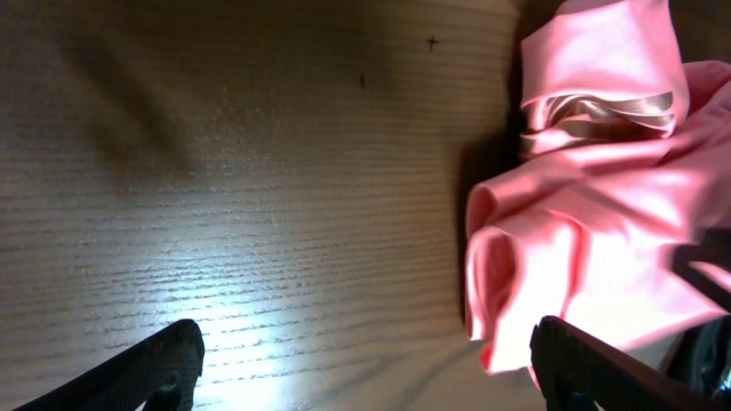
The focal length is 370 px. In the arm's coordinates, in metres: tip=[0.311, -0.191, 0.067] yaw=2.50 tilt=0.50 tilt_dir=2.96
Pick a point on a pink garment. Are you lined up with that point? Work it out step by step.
Pink garment: pixel (579, 218)
Going straight down, the gripper lands at: (288, 243)
Offset right in the image ≈ 0.126 m
Offset up in the image ≈ 0.010 m
Image right, in the arm's axes = (cos(yaw), sin(yaw)) = (cos(2.50), sin(2.50)) = (-0.801, 0.598)
Image up, in the arm's axes = (-sin(yaw), cos(yaw)) = (-0.598, -0.801)
Move = offset right · image right + offset up · image up = 0.126 · (-0.801, 0.598) + 0.010 · (-0.598, -0.801) = (-0.107, 0.067) m
Goal = tip + move = (0.311, -0.191) + (-0.107, 0.067) = (0.204, -0.124) m
Distance to move = √((-0.107)² + 0.067²) = 0.126 m
Lined up (within 0.02 m)? 0.126 ≥ 0.02, so no
